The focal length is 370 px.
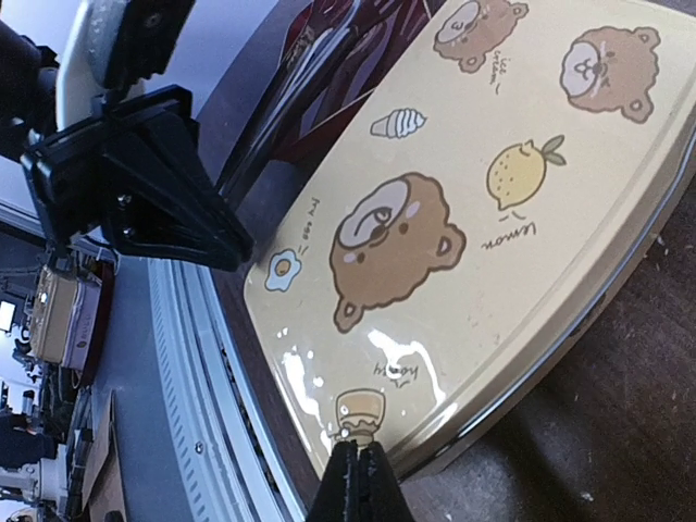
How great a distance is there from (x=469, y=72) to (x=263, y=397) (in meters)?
0.21

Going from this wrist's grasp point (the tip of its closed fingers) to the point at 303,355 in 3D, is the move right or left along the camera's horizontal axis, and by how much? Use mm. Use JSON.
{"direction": "left", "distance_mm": 19}

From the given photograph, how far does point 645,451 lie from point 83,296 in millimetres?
807

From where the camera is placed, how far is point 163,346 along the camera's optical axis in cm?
34.7

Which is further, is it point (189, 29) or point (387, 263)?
point (189, 29)

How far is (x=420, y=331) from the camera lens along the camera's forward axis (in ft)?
0.32

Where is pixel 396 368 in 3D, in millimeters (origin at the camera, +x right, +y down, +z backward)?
(12, 30, -100)

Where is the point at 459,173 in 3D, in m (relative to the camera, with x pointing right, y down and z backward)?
(0.031, -0.025, -0.105)

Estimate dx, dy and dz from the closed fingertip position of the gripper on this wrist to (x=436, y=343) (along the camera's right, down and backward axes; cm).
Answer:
(2.0, -3.2, -0.2)

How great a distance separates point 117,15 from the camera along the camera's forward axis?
8.7cm

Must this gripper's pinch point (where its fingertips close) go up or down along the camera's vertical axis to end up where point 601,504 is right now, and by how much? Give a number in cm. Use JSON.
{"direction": "down", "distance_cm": 2.6}

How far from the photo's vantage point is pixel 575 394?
104 millimetres

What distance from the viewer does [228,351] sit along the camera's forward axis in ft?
0.85

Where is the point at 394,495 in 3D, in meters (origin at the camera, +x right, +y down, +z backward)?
(0.008, 0.048, -0.064)

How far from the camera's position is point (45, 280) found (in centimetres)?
60.9

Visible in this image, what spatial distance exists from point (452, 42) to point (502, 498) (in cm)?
17.1

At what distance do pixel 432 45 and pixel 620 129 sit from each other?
0.280 feet

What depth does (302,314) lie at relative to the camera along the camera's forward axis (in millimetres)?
134

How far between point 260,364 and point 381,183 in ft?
0.51

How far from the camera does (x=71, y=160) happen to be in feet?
0.39

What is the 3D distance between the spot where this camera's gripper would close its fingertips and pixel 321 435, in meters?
0.02

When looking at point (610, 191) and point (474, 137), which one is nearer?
point (610, 191)

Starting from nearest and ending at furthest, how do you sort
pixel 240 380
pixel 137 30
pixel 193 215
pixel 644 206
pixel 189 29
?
pixel 644 206 < pixel 137 30 < pixel 193 215 < pixel 240 380 < pixel 189 29

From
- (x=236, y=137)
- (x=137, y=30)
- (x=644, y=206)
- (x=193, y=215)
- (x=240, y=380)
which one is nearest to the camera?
(x=644, y=206)

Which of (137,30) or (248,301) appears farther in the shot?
(248,301)

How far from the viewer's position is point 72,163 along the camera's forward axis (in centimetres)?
11.8

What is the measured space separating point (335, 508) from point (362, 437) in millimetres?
39
